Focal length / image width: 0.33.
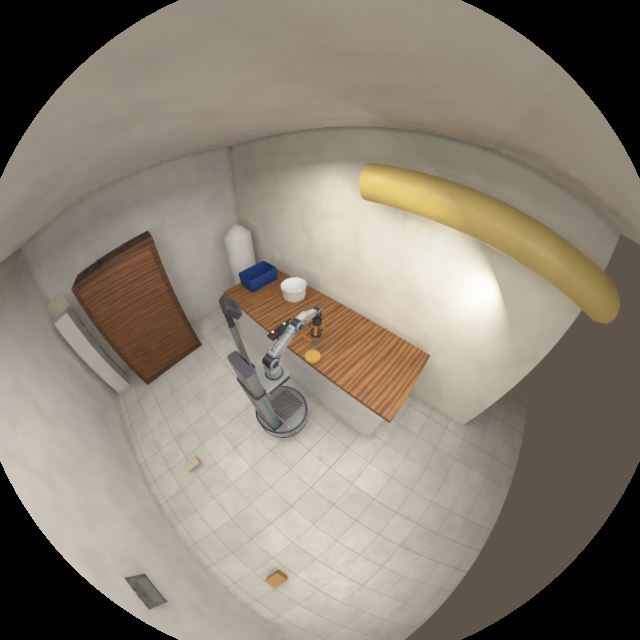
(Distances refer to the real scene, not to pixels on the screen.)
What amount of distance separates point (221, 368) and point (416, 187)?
297.8 cm

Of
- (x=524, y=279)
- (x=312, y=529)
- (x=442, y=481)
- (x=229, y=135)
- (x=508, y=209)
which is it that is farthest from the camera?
(x=442, y=481)

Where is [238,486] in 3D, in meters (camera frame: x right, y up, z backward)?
(-0.859, -1.754, -1.617)

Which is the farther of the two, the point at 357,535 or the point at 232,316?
the point at 357,535

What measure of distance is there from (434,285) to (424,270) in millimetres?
150

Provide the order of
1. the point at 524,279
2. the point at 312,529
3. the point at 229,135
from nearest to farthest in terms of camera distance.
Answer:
the point at 524,279
the point at 229,135
the point at 312,529

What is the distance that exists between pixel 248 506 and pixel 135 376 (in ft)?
8.72

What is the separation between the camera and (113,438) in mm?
1382

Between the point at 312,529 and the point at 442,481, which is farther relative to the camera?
the point at 442,481

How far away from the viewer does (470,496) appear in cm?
136.8

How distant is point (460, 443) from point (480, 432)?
389 millimetres

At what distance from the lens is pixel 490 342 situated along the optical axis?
1380mm

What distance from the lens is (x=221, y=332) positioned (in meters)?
3.17

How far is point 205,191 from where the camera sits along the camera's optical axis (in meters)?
2.35

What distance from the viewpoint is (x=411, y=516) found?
4.457 ft

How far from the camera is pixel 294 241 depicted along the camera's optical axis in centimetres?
244.1

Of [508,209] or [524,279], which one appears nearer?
[508,209]

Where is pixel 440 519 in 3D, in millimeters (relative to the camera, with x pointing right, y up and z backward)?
(1296, -2146, -1259)

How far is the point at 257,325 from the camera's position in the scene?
241.2cm

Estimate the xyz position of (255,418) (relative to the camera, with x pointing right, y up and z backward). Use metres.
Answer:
(-0.760, -1.160, -2.220)

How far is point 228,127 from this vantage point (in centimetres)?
91.0

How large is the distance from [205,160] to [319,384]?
3314mm

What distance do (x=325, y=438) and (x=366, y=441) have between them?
461 millimetres
